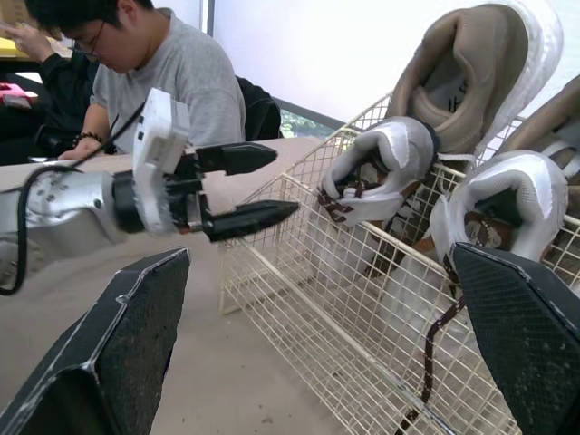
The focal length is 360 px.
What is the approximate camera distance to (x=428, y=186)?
0.942ft

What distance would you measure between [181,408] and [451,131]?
0.287m

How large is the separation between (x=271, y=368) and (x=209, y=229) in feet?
0.427

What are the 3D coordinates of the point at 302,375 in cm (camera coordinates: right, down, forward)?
(1.3, 12.8, 29.4)

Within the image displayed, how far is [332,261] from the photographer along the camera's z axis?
311 mm

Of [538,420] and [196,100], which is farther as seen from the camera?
[196,100]

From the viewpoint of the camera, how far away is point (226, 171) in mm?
325

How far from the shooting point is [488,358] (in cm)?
8.3

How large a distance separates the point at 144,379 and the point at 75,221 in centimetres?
22.1

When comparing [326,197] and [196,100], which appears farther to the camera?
[196,100]

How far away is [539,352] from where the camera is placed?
0.066 metres

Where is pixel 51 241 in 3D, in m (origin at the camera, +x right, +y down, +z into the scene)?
(-0.170, 0.015, 0.255)

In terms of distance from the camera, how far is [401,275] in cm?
25.5

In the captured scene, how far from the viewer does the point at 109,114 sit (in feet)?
3.190

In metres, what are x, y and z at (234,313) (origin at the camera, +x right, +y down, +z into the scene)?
(-0.051, 0.089, 0.342)

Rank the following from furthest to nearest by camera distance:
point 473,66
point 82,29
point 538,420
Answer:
point 82,29, point 473,66, point 538,420

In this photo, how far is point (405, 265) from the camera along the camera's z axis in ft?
0.826

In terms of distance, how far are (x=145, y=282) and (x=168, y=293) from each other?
0.014 meters

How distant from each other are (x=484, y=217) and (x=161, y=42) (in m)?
0.904

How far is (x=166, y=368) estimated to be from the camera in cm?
8.6

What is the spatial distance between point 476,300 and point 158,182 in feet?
0.726

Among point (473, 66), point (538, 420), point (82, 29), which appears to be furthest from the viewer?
point (82, 29)
